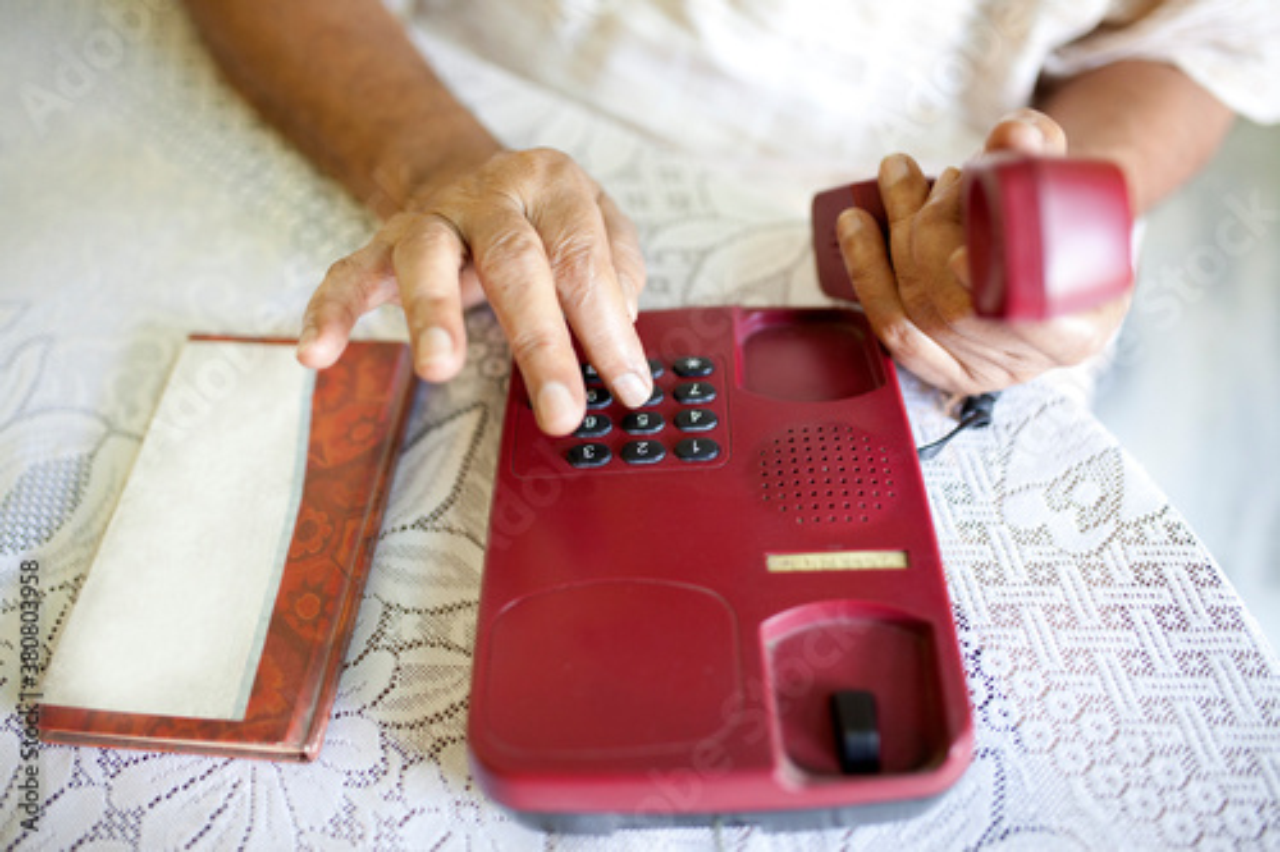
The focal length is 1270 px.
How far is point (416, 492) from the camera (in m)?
0.54
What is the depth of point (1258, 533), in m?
0.69
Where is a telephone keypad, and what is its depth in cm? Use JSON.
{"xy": [654, 420], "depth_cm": 51.5}
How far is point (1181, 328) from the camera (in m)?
0.76
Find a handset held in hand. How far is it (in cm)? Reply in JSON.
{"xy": [1017, 234], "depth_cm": 41.3}
